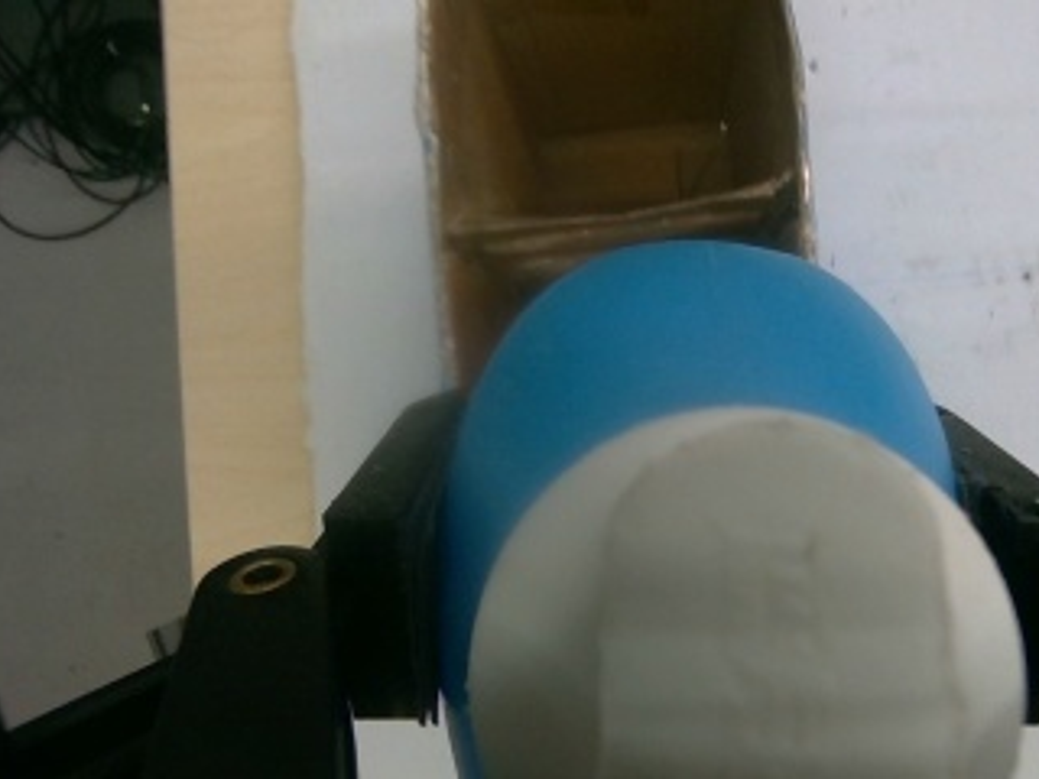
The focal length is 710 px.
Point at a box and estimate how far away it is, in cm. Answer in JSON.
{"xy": [612, 121], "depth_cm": 35.0}
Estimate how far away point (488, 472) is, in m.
0.08
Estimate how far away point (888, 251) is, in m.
0.35
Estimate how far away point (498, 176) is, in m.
0.27
